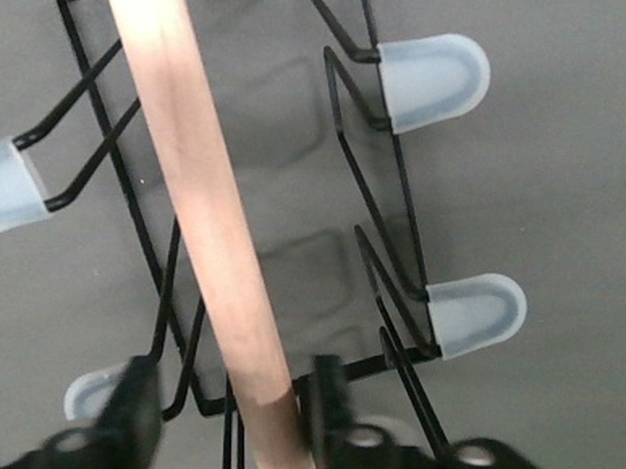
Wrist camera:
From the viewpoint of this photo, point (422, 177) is 31.0 centimetres away.
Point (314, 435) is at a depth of 14.1 centimetres.
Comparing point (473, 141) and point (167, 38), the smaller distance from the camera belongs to point (167, 38).
